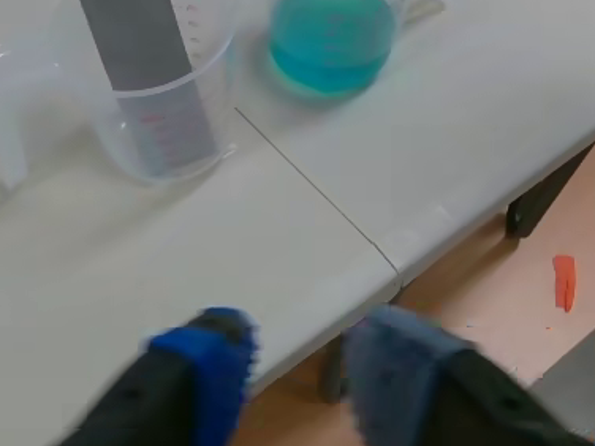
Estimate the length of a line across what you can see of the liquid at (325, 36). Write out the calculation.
Actual size ≈ 7.2 cm
Edges: (270, 30), (390, 45)
Apparent size = √((390 - 270)² + (45 - 30)²) = 121 px
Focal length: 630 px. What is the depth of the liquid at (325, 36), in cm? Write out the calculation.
Distance = focal length · actual size / apparent size = 630 · 7.2 / 121 = 37.5 cm
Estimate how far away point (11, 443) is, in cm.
29.3
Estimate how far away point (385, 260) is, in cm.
33.5
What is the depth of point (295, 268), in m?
0.33
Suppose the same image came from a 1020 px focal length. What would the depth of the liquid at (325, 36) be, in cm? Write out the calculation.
Distance = focal length · actual size / apparent size = 1020 · 7.2 / 121 = 60.7 cm
